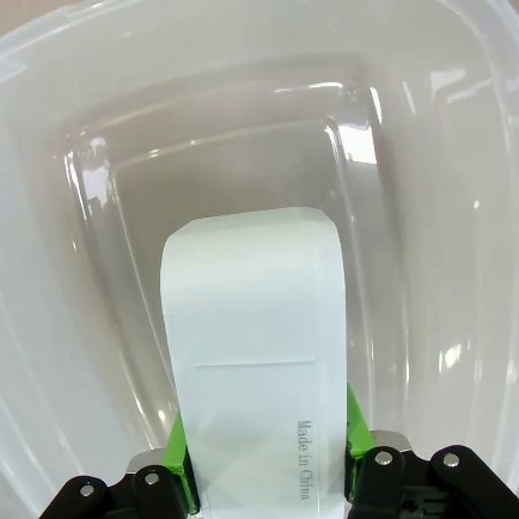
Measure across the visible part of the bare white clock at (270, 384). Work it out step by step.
Actual size: about 4.6 cm
Endpoints: (176, 392), (346, 378)
Size in pixels = sqrt((346 - 176)^2 + (392 - 378)^2) = 171 px
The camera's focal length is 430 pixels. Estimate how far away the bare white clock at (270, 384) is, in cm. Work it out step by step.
Distance = focal length * actual size / size in pixels = 430 * 4.6 / 171 = 11.6 cm
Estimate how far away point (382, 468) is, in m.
0.101
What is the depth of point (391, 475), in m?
0.097
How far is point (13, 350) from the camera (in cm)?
19.0
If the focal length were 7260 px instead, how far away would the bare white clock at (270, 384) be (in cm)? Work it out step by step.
Distance = focal length * actual size / size in pixels = 7260 * 4.6 / 171 = 195.3 cm
